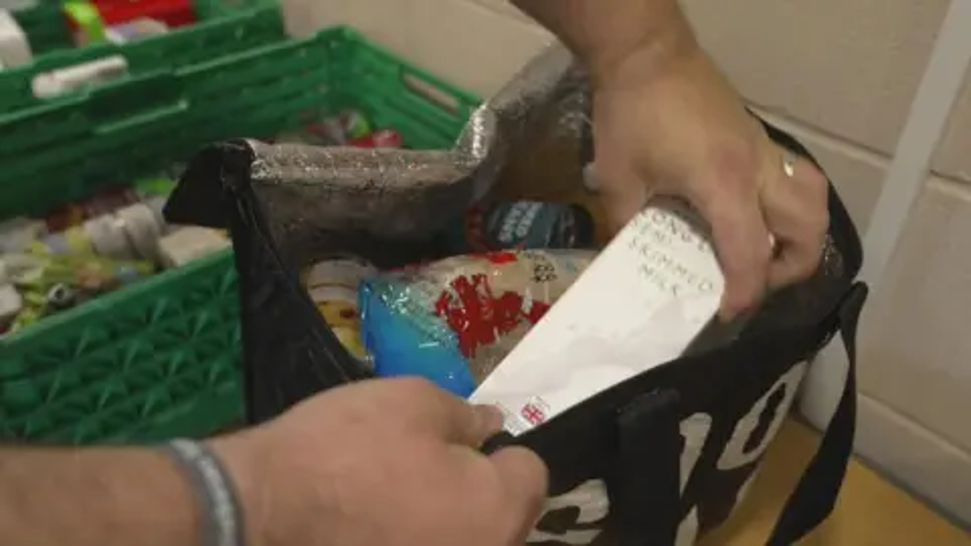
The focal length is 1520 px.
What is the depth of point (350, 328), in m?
1.032
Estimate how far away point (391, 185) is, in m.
1.025
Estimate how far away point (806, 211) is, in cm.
93.0
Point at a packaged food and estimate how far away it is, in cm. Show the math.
Pixel: (622, 320)
Opposite edges: (504, 413), (707, 237)
Apparent size = sqrt((707 - 504)**2 + (413 - 237)**2) = 269 px
Actual size ~ 16.0 cm
Depth = focal length * actual size / apparent size = 1520 * 16.0 / 269 = 90.4 cm
